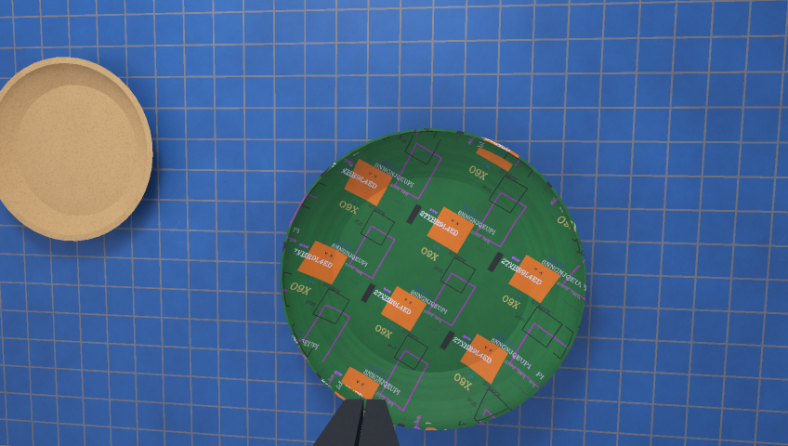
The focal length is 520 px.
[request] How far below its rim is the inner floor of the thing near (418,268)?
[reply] ~1.0 in
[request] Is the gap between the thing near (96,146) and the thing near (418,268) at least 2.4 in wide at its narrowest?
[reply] yes
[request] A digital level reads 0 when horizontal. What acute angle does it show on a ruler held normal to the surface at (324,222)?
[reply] ~57 degrees
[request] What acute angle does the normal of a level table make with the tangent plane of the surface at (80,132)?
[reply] ~90 degrees
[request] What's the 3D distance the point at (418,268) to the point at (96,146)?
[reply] ~10.7 in
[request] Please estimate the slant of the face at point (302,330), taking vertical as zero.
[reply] ~44 degrees
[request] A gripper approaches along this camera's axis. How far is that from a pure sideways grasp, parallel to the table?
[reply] ~82 degrees
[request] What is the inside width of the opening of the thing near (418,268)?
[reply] ~8.3 in
